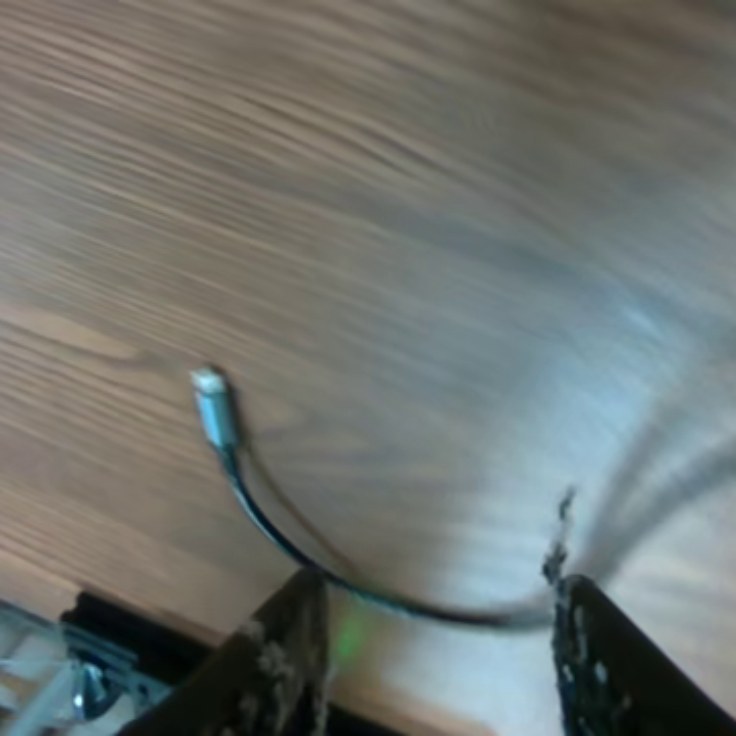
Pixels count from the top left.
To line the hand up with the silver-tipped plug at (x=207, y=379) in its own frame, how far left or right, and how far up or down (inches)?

Go 3.5in to the left and 1.5in down.

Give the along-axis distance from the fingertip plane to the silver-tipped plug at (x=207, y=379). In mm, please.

147mm.

